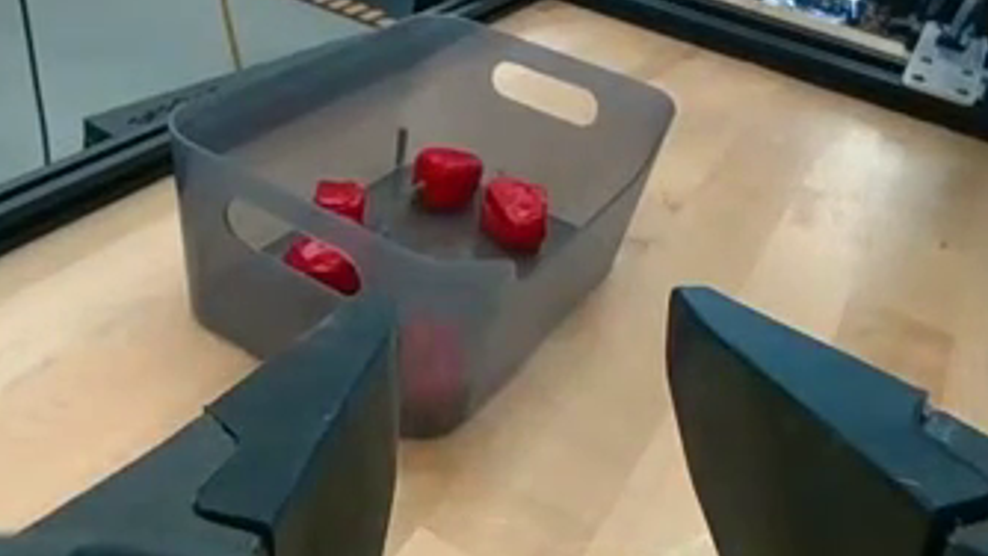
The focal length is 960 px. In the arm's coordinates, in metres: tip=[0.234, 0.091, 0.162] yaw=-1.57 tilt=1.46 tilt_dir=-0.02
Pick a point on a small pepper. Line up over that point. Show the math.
Small pepper: pixel (445, 167)
Going straight down, the gripper lands: below the image
Gap right in the image: about 0.012 m
Gap up in the image: about 0.321 m
Image right, in the arm's axes = (cos(yaw), sin(yaw)) = (cos(-1.57), sin(-1.57)) = (0.001, -1.000)
Image up, in the arm's axes = (-sin(yaw), cos(yaw)) = (1.000, 0.001)
Move = gap right * image right + gap up * image up = 0.012 * (0.001, -1.000) + 0.321 * (1.000, 0.001) = (0.321, -0.012) m
Goal = tip + move = (0.234, 0.091) + (0.321, -0.012) = (0.555, 0.079) m
Length of the move = sqrt(0.321^2 + (-0.012)^2) = 0.321 m
Lined up before the move (within 0.02 m)? 0.321 >= 0.02, so no
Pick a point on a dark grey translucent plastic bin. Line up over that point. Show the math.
Dark grey translucent plastic bin: pixel (406, 87)
Going straight down, the gripper lands: below the image
Gap right in the image: about -0.011 m
Gap up in the image: about 0.359 m
Image right, in the arm's axes = (cos(yaw), sin(yaw)) = (cos(-1.57), sin(-1.57)) = (0.001, -1.000)
Image up, in the arm's axes = (-sin(yaw), cos(yaw)) = (1.000, 0.001)
Move = gap right * image right + gap up * image up = -0.011 * (0.001, -1.000) + 0.359 * (1.000, 0.001) = (0.359, 0.011) m
Goal = tip + move = (0.234, 0.091) + (0.359, 0.011) = (0.593, 0.102) m
Length of the move = sqrt(0.359^2 + 0.011^2) = 0.359 m
Lined up before the move (within 0.02 m)? 0.359 >= 0.02, so no
